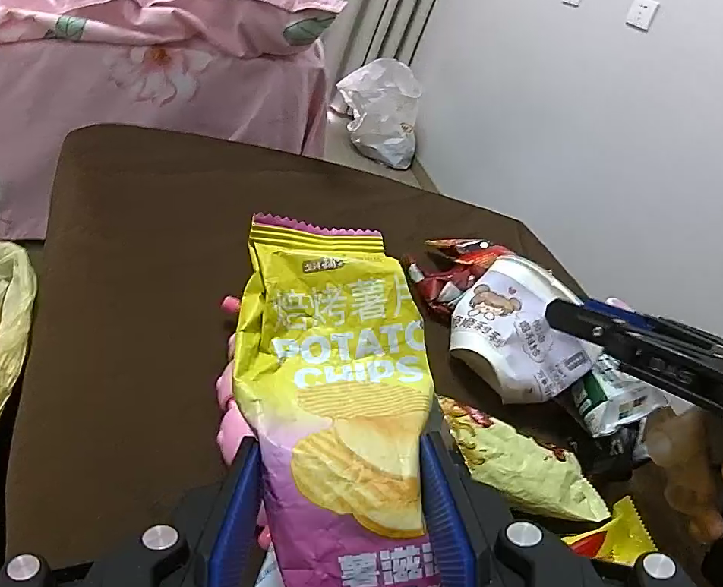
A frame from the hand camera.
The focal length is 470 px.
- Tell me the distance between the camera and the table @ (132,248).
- 10.0 inches
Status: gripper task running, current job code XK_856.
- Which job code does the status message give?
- The status message gives the job code XK_856.
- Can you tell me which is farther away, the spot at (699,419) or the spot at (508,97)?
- the spot at (508,97)
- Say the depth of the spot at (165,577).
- 2.4 inches
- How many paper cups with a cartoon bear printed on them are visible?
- One paper cup
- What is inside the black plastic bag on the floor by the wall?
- The bag on the floor by the wall is white, not black, and its contents can't be made out.
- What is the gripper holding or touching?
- The gripper has a yellow and purple bag of potato chips between its jaws.
